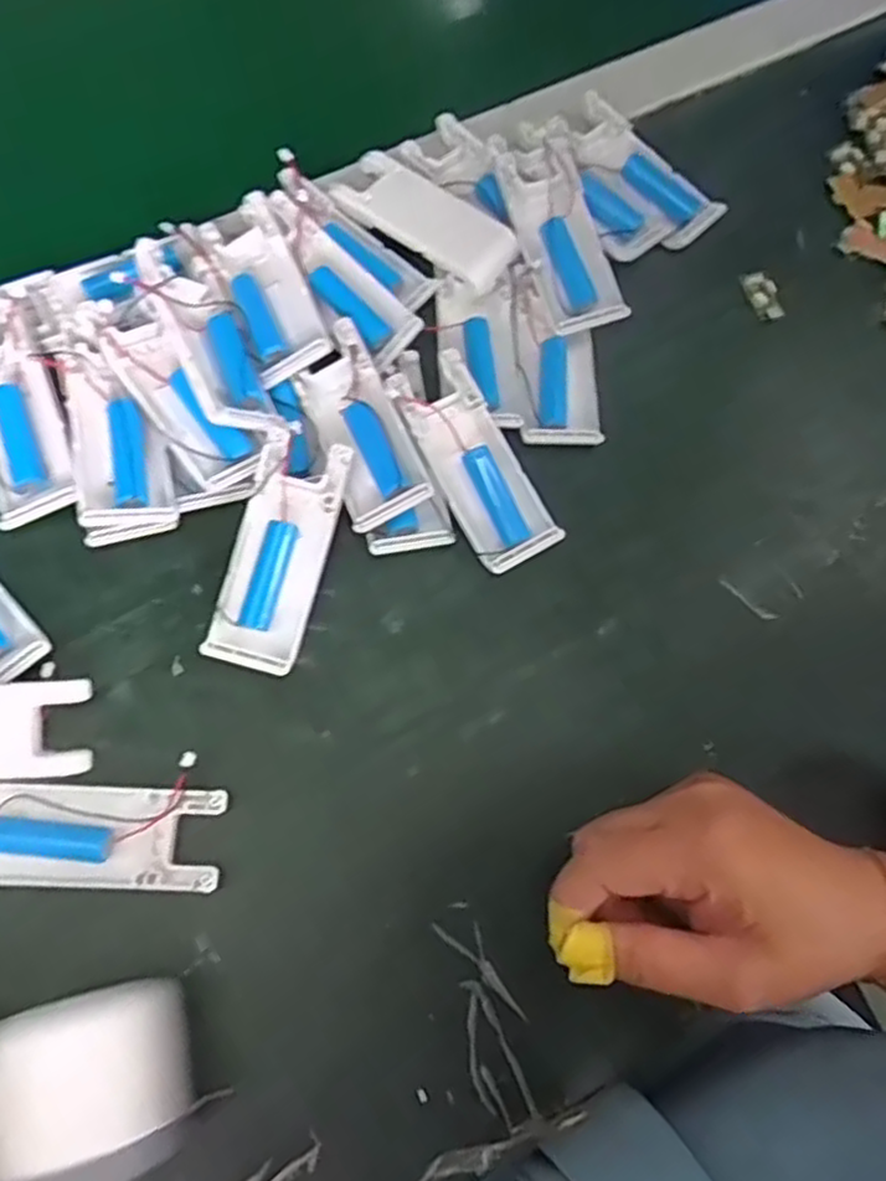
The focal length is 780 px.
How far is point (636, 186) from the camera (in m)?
0.436
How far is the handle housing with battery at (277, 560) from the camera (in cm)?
35.1
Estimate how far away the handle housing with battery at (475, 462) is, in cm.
37.4
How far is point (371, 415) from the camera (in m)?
0.358
